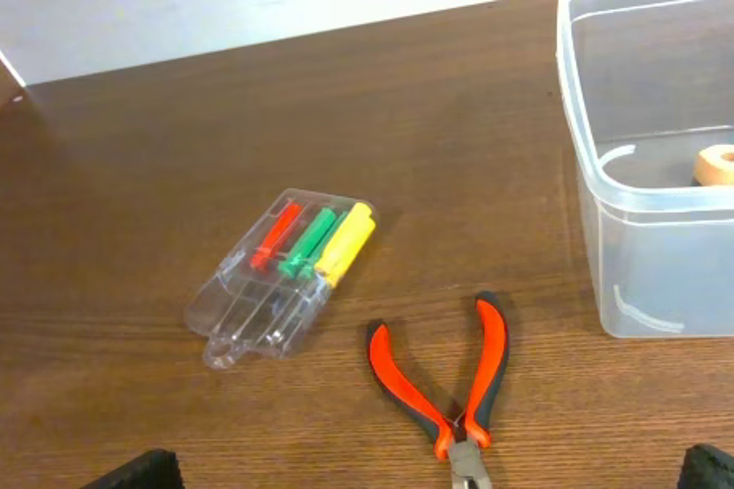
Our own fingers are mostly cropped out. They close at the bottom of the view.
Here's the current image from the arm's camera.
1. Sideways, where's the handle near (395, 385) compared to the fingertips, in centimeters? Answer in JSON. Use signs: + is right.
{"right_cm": -1.8}
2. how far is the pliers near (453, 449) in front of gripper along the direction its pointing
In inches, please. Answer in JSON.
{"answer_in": 3.9}
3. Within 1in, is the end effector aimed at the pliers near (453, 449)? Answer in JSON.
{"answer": false}
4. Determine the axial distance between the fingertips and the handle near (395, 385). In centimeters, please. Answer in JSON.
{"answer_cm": 12.9}
